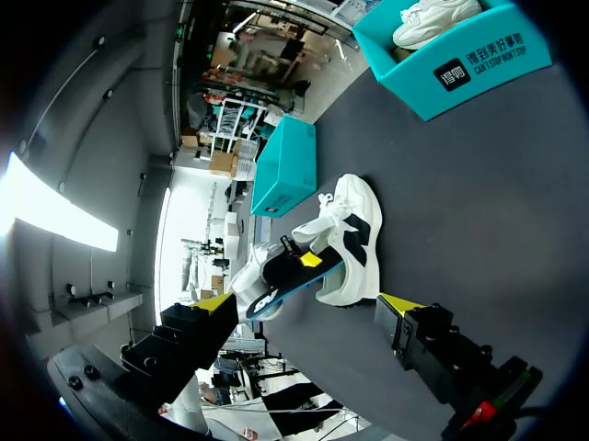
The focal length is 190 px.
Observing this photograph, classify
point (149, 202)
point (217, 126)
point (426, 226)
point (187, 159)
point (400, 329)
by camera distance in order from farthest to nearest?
point (187, 159) → point (149, 202) → point (217, 126) → point (426, 226) → point (400, 329)

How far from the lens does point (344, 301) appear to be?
0.34 metres

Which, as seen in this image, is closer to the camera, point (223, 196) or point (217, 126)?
point (217, 126)

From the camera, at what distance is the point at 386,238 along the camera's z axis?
1.202 ft

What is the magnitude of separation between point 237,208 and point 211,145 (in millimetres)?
2014

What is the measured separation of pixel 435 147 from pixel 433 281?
235 millimetres

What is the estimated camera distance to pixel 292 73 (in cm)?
413.4

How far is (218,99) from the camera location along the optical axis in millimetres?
2553

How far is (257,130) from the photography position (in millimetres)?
3705

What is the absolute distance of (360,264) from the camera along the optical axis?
0.34 m

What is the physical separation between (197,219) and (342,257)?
4.91 meters

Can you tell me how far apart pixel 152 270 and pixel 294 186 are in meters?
4.88

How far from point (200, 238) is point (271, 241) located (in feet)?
13.55

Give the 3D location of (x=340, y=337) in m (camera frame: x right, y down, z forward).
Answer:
(0.085, 0.289, 0.438)

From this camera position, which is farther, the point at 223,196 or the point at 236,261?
the point at 223,196

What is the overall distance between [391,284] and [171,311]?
358mm

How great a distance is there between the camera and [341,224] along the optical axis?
368 mm

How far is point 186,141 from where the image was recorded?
152.62 inches

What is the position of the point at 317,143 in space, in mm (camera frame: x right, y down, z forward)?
(40, -310, 677)

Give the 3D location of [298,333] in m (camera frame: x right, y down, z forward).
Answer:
(-0.032, 0.395, 0.631)

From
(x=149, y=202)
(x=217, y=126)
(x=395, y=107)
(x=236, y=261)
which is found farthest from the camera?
(x=149, y=202)

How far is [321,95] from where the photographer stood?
2.49 meters

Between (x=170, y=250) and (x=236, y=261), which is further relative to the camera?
(x=170, y=250)
